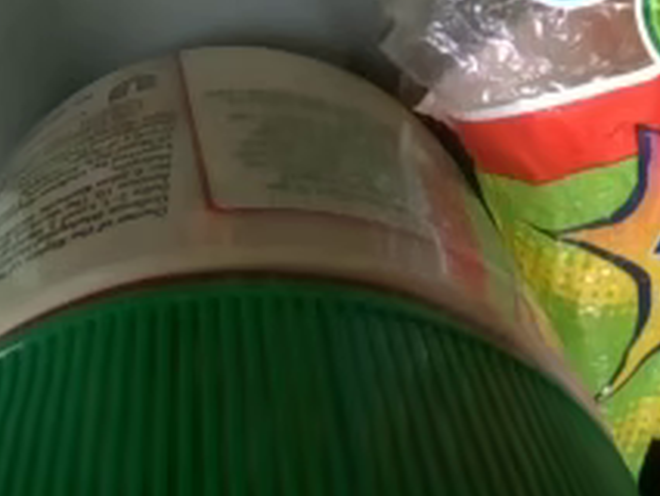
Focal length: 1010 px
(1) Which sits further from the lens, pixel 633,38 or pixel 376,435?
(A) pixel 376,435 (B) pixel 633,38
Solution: (B) pixel 633,38
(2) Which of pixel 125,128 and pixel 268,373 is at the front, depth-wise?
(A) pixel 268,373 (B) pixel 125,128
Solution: (A) pixel 268,373
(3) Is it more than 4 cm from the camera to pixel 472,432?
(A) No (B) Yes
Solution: (B) Yes
